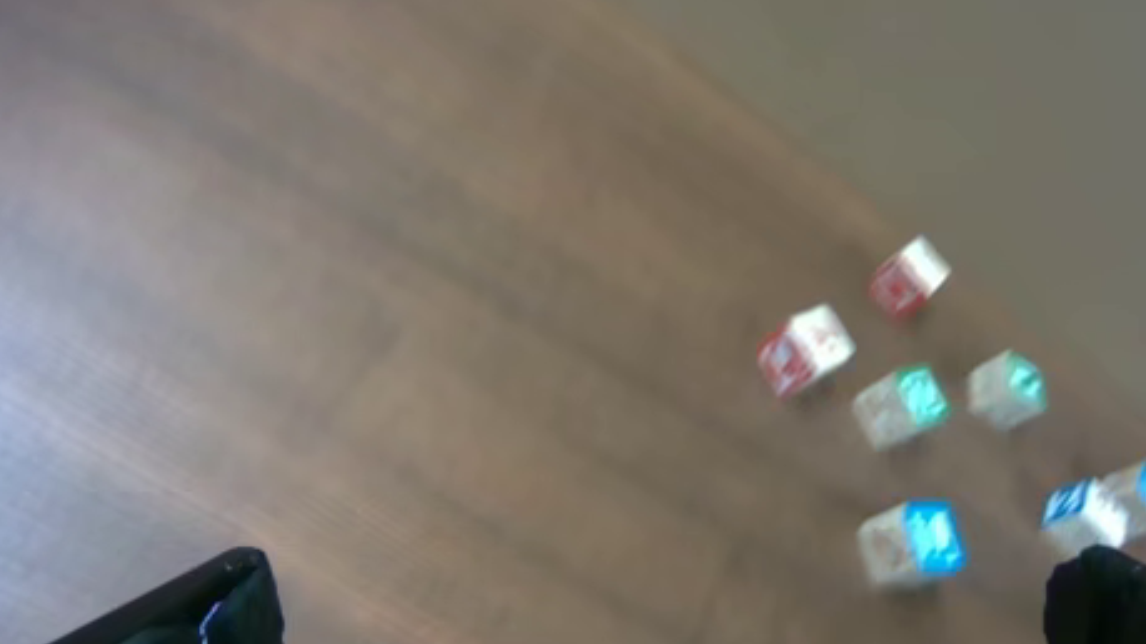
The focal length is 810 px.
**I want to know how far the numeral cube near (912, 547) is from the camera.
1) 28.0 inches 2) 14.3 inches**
2)

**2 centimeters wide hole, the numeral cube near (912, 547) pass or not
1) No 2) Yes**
1)

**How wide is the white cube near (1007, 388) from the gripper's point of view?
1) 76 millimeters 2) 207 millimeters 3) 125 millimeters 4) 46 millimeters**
4)

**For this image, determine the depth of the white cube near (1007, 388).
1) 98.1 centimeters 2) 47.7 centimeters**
2)

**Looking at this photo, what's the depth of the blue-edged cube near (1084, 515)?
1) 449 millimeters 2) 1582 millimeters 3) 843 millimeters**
1)

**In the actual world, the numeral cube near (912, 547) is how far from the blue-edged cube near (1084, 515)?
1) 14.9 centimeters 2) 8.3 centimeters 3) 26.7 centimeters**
1)

